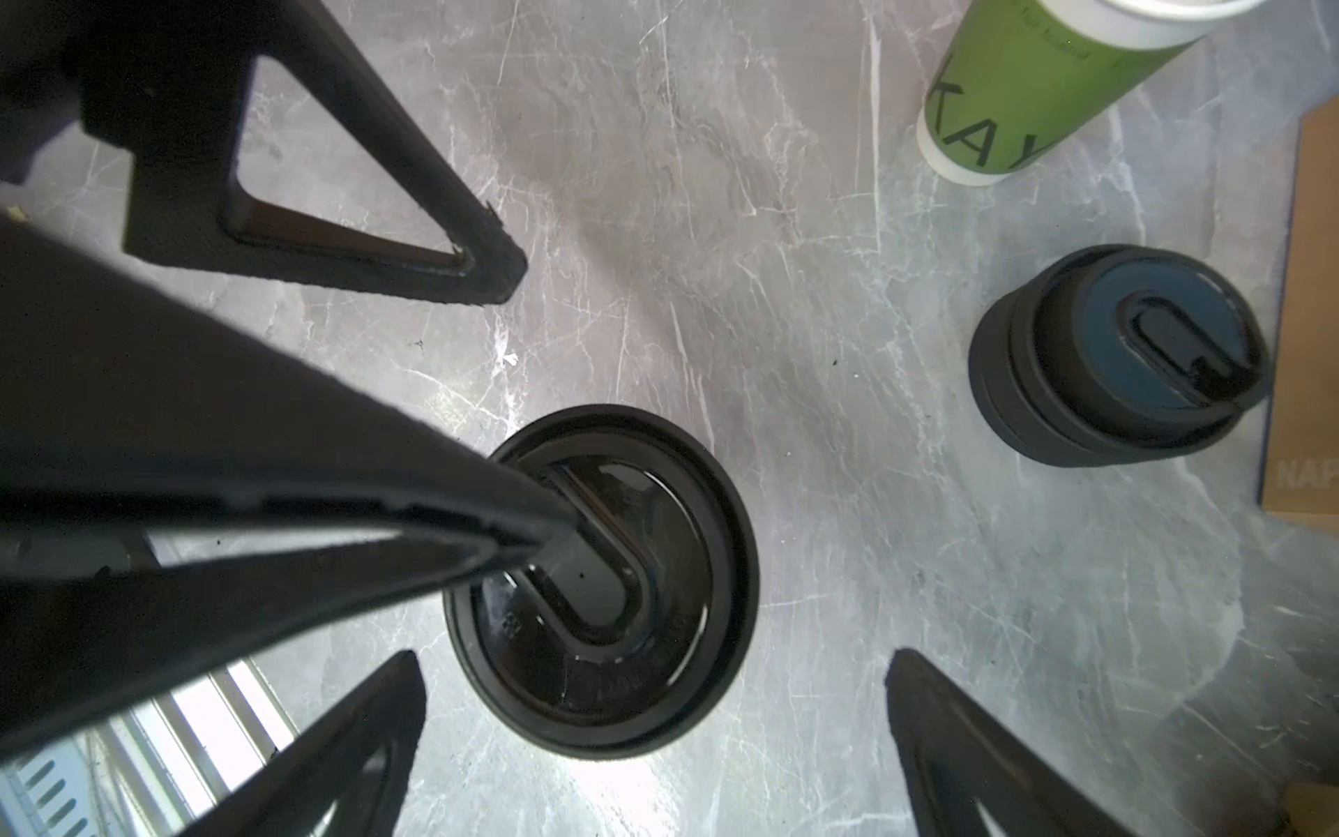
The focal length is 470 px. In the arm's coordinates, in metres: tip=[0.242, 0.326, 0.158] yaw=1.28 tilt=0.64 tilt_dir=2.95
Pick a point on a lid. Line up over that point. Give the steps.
Lid: pixel (602, 579)
Spot straight below the gripper: (655, 637)
Error right in the picture ≈ -0.012 m
Error up in the picture ≈ 0.013 m
Picture right, in the arm's axes = (cos(yaw), sin(yaw)) = (cos(1.28), sin(1.28)) = (0.287, 0.958)
Picture up, in the arm's axes = (-sin(yaw), cos(yaw)) = (-0.958, 0.287)
Move = error right × picture right + error up × picture up = -0.012 × (0.287, 0.958) + 0.013 × (-0.958, 0.287) = (-0.016, -0.008) m
Goal = tip + move = (0.242, 0.326) + (-0.016, -0.008) = (0.226, 0.318) m
Distance to move = √((-0.016)² + (-0.008)²) = 0.018 m
Already lined up (within 0.02 m)? 0.018 < 0.02, so yes
